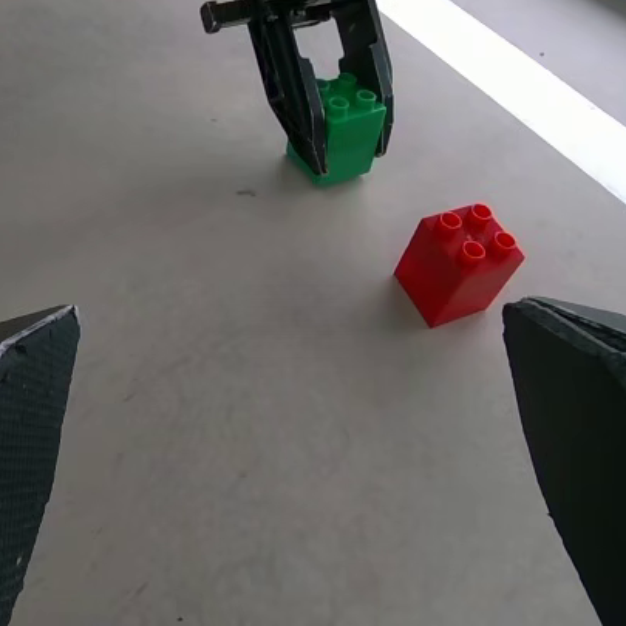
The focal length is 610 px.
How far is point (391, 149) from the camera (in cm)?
30.7
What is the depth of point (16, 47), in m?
0.332
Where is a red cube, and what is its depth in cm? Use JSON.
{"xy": [461, 258], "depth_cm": 22.1}
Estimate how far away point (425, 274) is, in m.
0.240
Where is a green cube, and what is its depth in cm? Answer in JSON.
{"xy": [354, 115], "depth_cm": 26.7}
